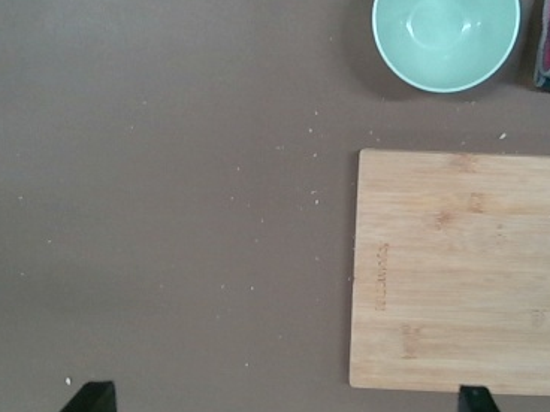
Taking depth into account, the spot at pixel (24, 233) and the spot at pixel (296, 294) are 10.8 inches apart.
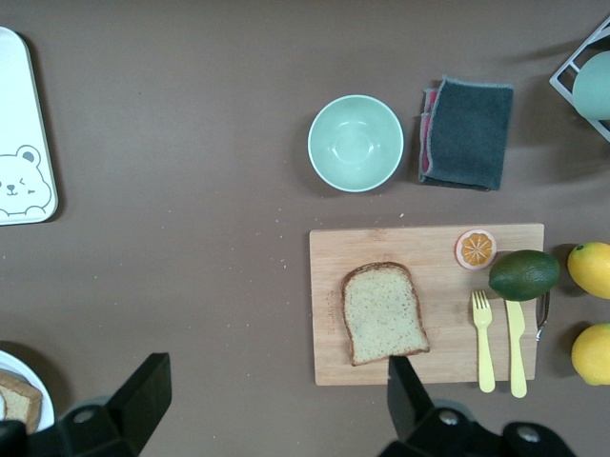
Taking depth into account, the spot at pixel (47, 37) and the spot at pixel (439, 428) are 25.6 inches apart.
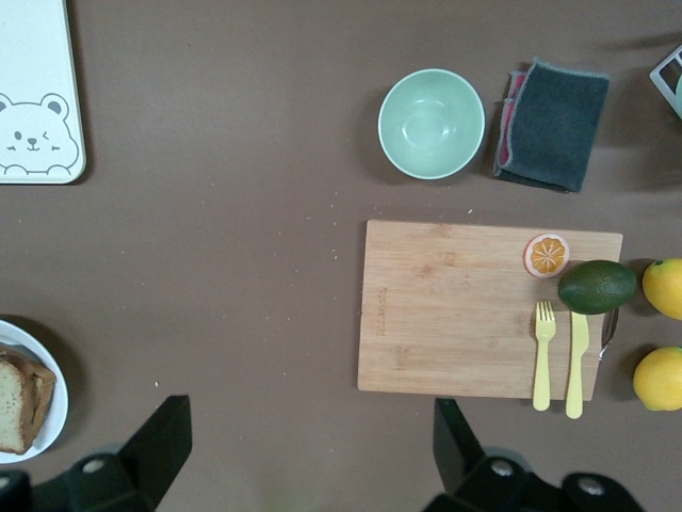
Taking depth into account, the spot at pixel (496, 59) and the spot at pixel (336, 29) are 7.7 inches apart.
